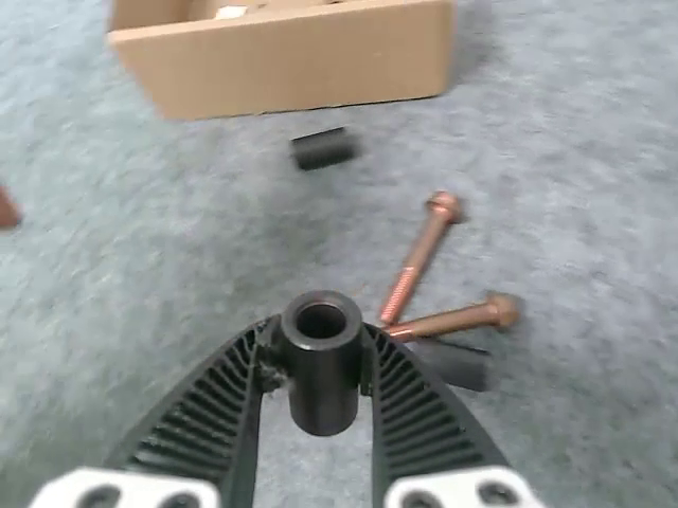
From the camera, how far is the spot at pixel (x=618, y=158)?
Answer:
approximately 10.0 inches
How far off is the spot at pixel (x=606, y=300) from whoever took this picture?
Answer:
approximately 8.7 inches
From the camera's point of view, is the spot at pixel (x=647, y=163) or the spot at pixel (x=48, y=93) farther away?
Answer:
the spot at pixel (x=48, y=93)
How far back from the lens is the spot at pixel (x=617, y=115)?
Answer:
approximately 10.5 inches
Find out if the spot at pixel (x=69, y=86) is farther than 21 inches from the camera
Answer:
no
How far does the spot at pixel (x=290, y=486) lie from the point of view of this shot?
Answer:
approximately 8.3 inches
